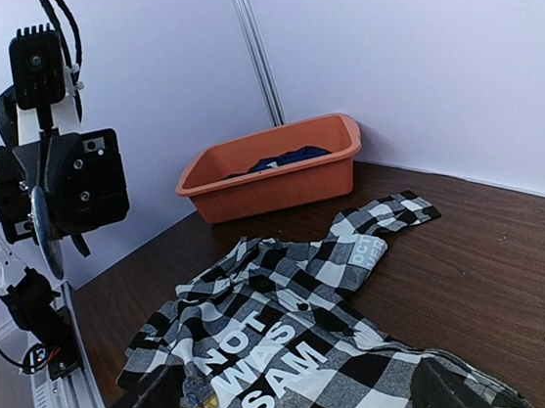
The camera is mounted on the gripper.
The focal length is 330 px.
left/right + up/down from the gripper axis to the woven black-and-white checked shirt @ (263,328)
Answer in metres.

0.033 metres to the left, then 0.196 metres down

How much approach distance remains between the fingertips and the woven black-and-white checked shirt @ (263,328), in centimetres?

approx. 22.0 centimetres

